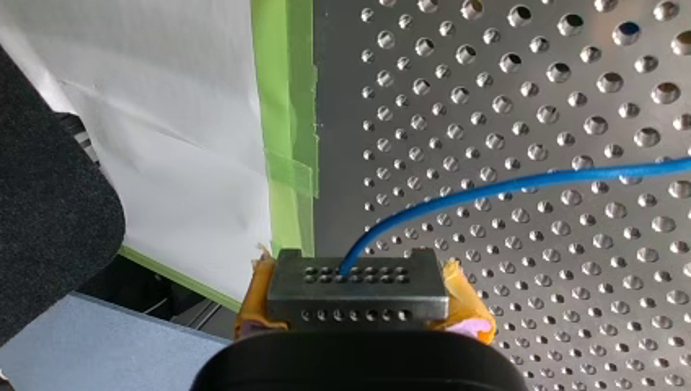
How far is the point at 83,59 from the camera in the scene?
0.42m

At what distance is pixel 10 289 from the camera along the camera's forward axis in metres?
0.49

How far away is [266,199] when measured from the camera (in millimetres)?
369

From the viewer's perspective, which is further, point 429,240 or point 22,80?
point 22,80

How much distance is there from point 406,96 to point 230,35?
0.382 feet

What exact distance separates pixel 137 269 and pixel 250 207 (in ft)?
2.13

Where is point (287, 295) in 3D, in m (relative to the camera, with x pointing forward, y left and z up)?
(0.110, 0.013, -0.019)

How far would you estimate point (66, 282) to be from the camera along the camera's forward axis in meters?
0.53

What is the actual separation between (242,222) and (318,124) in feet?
0.48

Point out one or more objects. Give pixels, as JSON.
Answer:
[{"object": "blue cable", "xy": [492, 189]}]

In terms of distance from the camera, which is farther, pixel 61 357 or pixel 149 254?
pixel 61 357

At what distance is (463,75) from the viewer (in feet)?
0.75

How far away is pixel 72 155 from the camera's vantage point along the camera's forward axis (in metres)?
0.52

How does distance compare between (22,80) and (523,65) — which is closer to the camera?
(523,65)

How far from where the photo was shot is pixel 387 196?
30.5 cm

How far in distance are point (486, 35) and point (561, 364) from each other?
0.21 m

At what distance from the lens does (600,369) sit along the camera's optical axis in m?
0.30

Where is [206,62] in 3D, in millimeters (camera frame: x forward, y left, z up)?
(320, 92, 95)
